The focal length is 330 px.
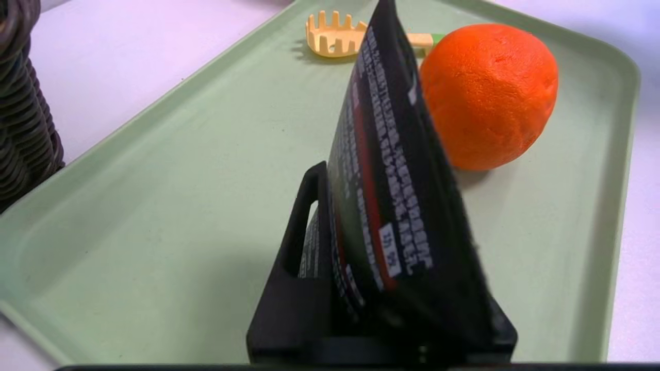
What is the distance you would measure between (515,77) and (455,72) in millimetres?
27

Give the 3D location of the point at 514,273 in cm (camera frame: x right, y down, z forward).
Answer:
(9.7, 4.5, 17.2)

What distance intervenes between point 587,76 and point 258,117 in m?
0.268

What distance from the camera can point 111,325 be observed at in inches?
5.81

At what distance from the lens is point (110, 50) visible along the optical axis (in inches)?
10.07

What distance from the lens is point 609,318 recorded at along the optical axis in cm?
15.6

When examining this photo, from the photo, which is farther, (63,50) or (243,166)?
(63,50)

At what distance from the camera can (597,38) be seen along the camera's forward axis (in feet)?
1.001

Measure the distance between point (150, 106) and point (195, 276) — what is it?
0.373 feet

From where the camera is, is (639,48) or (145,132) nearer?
(145,132)

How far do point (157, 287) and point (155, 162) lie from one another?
77mm

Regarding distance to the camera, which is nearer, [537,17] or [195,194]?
[195,194]

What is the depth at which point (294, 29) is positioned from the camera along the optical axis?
0.913 ft

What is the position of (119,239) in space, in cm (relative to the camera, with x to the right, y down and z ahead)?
(-10.8, 2.7, 17.0)

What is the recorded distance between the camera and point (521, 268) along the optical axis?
17.4cm

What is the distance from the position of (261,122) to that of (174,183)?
0.067m

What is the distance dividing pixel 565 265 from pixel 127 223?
23.5 centimetres

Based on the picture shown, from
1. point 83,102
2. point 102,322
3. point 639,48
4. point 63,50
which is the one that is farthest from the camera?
point 639,48

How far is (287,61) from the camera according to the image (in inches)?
10.04

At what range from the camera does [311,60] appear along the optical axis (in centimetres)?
25.8

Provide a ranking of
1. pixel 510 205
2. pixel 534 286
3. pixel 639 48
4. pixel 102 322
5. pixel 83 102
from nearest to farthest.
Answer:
1. pixel 102 322
2. pixel 534 286
3. pixel 510 205
4. pixel 83 102
5. pixel 639 48

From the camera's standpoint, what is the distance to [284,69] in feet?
0.818

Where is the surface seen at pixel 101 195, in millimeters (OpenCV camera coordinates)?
(-126, 4, 183)
